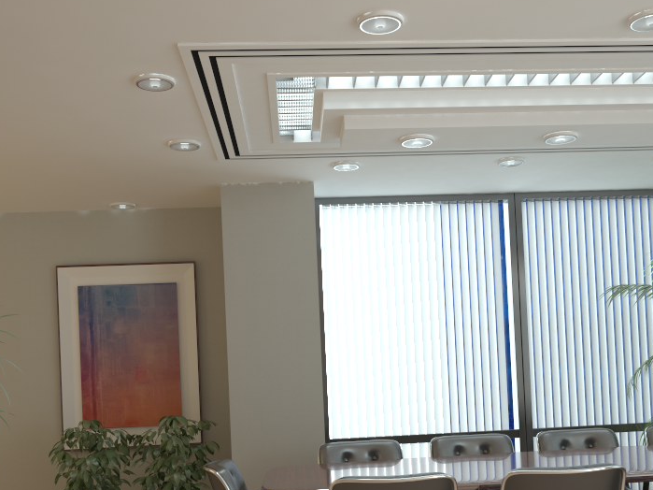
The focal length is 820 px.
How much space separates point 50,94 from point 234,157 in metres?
1.66

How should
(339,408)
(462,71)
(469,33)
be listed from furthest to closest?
(339,408) → (462,71) → (469,33)

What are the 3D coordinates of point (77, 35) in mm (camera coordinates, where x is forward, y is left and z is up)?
(4162, 1184, 984)

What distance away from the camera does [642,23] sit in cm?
414

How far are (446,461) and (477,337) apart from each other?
2564mm

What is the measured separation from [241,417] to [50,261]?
2520 millimetres

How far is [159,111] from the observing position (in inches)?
209

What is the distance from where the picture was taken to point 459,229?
7.97 meters

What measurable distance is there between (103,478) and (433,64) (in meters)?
4.45

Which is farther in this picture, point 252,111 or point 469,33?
point 252,111

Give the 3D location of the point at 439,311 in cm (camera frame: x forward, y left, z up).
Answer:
(784, -108, -64)

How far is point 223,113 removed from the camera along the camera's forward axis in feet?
17.5

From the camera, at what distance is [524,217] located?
8.03m

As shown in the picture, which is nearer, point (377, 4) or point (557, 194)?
point (377, 4)

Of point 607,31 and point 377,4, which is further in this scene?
point 607,31

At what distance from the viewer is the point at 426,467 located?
16.9 ft

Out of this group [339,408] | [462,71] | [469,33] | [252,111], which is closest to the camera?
[469,33]

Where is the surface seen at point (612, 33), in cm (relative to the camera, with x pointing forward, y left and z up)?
(432, -146, 107)

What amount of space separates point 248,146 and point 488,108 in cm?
183

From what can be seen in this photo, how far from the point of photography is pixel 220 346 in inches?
310

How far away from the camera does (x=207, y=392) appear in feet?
25.6

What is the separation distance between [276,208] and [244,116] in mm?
1806

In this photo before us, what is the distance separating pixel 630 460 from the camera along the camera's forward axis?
4947 mm
